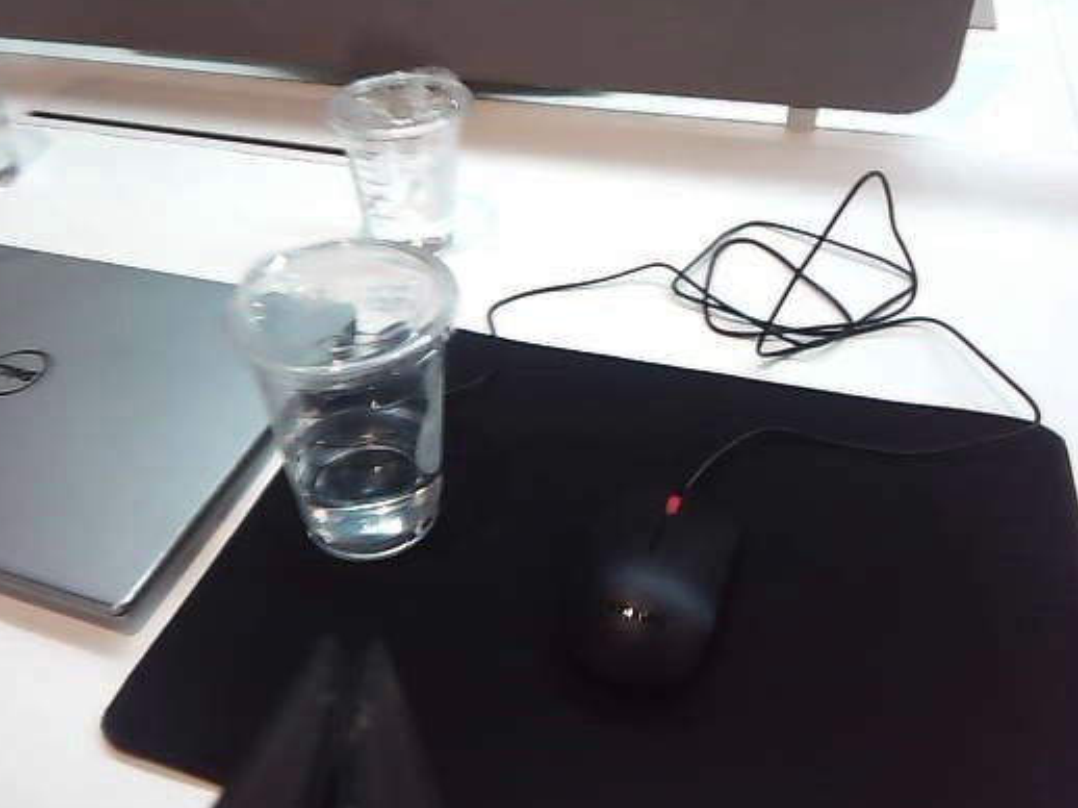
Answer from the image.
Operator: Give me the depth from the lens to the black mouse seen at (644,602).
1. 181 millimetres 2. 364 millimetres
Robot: 2
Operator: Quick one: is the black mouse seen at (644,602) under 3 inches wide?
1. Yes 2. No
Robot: 1
